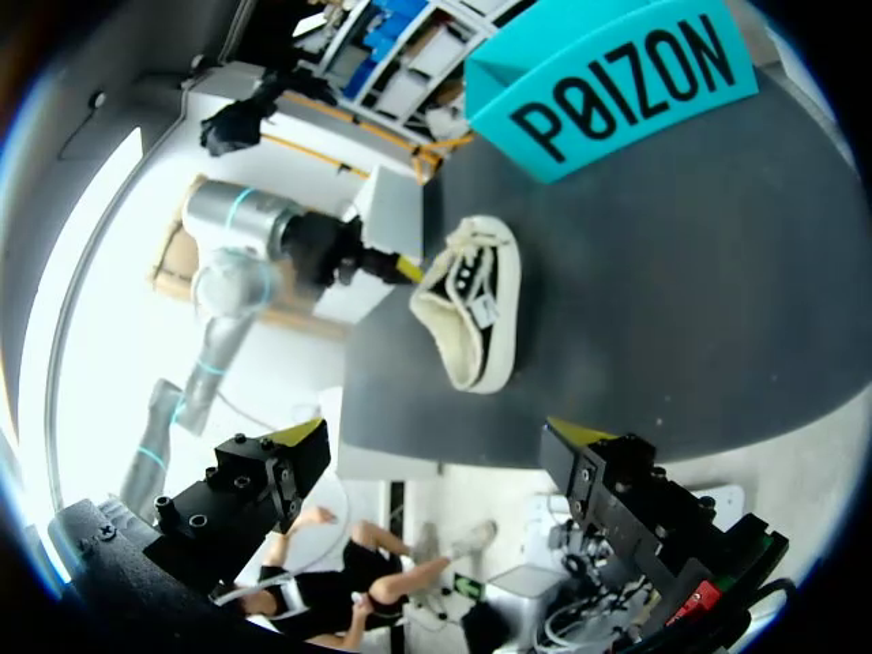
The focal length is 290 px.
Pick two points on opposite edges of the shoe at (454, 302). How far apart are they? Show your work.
Real span ≈ 14.2 cm
Endpoints: (409, 299), (518, 307)
Apparent span = √((518 − 409)² + (307 − 299)²) = 109 px
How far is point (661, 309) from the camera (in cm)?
20.9
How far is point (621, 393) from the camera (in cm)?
22.5
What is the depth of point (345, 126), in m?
1.902
